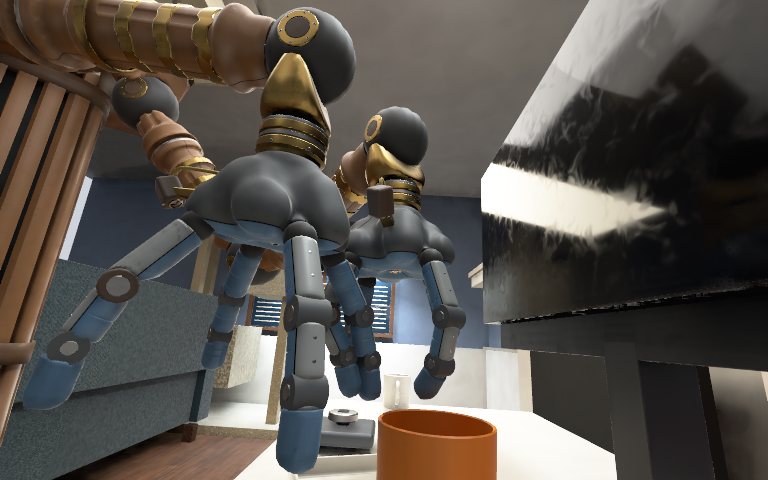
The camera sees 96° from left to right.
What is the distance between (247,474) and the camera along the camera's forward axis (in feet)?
1.70

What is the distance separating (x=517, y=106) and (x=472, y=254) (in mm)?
2257

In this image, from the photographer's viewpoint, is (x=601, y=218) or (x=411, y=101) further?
(x=411, y=101)

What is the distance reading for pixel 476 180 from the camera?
180.18 inches

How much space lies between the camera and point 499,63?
2650 millimetres

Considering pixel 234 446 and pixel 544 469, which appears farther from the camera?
pixel 234 446

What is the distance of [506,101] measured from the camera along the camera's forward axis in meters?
3.06

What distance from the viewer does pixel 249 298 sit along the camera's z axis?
4685 millimetres

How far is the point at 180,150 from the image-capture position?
735 mm

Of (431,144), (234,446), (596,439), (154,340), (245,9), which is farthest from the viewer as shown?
(431,144)

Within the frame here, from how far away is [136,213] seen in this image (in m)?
5.07

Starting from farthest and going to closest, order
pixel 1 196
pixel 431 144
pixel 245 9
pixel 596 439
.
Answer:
pixel 431 144 → pixel 596 439 → pixel 1 196 → pixel 245 9

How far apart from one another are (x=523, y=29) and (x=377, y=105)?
133.4cm

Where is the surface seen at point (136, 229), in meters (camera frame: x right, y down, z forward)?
(-3.549, -0.151, 5.006)

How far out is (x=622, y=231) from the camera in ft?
1.07

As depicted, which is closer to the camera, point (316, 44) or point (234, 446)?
point (316, 44)

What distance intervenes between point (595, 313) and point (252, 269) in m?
0.39

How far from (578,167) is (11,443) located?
8.033 feet

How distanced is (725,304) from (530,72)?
292.8 centimetres

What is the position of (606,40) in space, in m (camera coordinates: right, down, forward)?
(0.234, -0.210, 0.368)

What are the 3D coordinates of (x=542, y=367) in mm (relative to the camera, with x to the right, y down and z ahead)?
(915, 736, 2015)

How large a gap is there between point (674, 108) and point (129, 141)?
515.3 cm

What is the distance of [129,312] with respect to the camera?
84.80 inches
